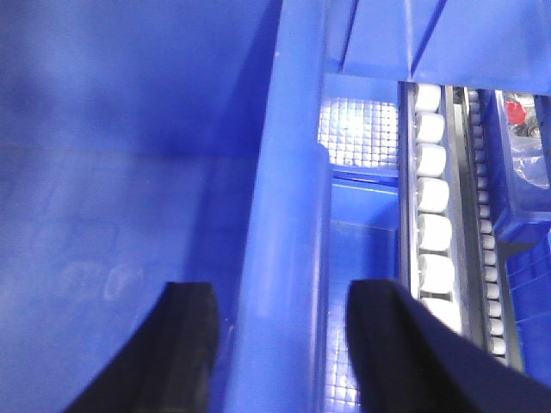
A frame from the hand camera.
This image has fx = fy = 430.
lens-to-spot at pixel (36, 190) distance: 31.3 cm
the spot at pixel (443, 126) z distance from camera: 40.5 cm
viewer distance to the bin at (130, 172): 32.2 cm
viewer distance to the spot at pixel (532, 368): 74.1 cm
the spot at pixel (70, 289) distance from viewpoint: 30.3 cm
